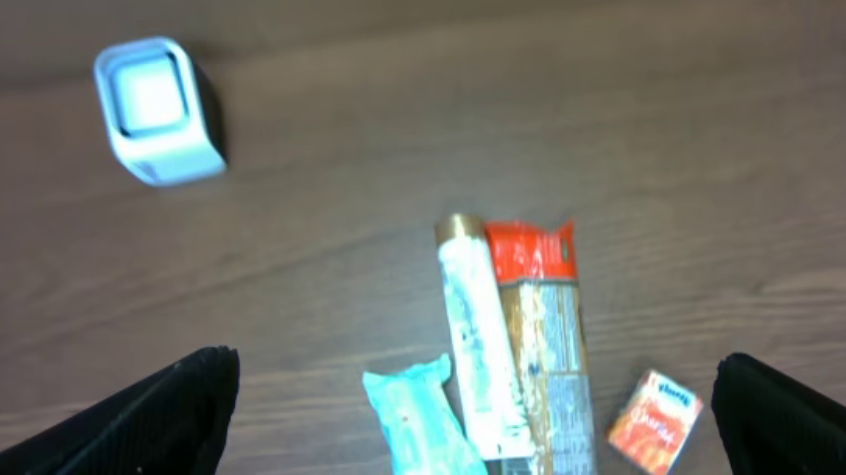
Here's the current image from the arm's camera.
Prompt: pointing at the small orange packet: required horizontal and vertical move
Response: The alignment correction needed for the small orange packet in the gripper's own frame is 14.3 centimetres right and 28.9 centimetres down.

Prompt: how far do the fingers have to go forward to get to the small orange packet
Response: The fingertips would come level with the small orange packet after a forward move of 22.8 centimetres.

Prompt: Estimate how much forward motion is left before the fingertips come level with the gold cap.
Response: Projected onto the approach axis, the distance from the fingertips to the gold cap comes to 34.7 centimetres.

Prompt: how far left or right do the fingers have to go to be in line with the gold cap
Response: Measured left/right from the fingertips, the gold cap sits 1.6 centimetres left.

